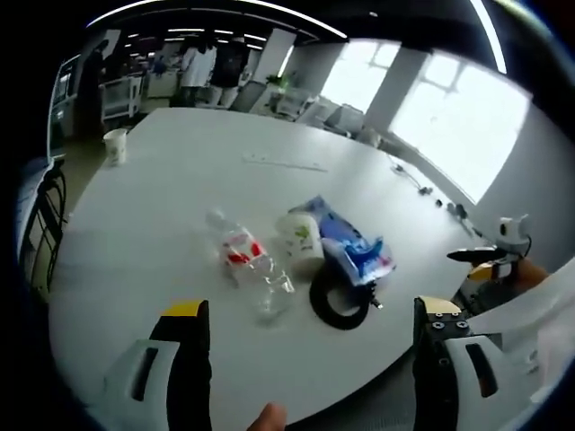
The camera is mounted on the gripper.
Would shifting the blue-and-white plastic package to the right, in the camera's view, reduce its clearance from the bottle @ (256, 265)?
No

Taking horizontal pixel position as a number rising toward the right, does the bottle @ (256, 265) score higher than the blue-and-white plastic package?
No

